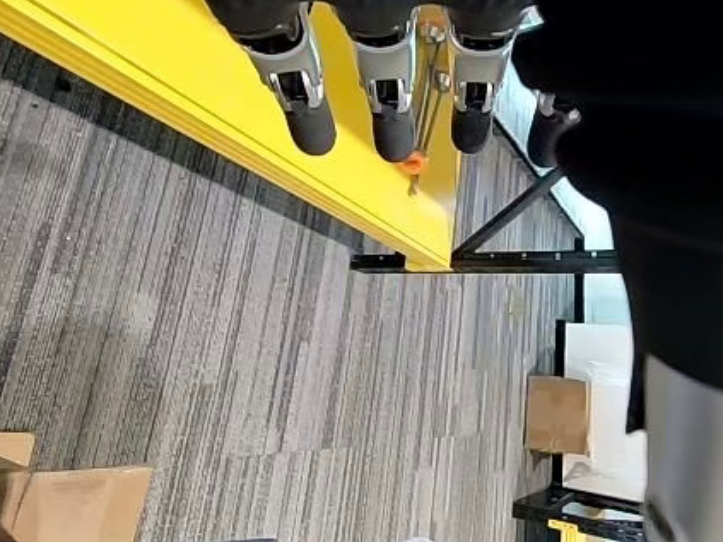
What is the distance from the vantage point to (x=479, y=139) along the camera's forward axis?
0.20m

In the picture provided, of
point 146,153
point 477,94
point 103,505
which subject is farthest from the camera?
point 146,153

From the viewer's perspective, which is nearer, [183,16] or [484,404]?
[183,16]

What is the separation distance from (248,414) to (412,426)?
471mm

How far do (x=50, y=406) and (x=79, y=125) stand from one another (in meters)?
0.30

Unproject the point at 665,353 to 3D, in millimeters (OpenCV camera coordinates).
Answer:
(39, 11, 65)

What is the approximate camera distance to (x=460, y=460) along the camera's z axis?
135.3 centimetres

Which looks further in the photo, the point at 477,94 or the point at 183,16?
the point at 183,16

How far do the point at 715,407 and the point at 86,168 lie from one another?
26.40 inches

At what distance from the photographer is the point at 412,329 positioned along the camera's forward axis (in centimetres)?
116.4

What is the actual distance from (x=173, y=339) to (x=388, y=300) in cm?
47.7

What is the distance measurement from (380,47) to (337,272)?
82.6cm

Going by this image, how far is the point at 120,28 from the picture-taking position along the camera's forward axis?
0.47 m

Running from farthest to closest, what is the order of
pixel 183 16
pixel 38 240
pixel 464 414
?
pixel 464 414, pixel 38 240, pixel 183 16

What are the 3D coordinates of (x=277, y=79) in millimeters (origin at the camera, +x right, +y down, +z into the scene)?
(-22, -53, 149)

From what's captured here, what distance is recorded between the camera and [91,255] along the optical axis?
62.8cm

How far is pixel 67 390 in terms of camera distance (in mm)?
608

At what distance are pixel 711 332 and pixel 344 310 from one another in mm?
923

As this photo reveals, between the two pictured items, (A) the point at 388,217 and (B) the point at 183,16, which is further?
(A) the point at 388,217

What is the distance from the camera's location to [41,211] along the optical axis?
590 millimetres

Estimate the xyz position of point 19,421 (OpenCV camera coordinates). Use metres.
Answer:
(-0.334, 0.148, 0.572)

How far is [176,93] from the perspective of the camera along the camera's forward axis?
50.8 centimetres

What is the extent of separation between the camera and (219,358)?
2.522 ft
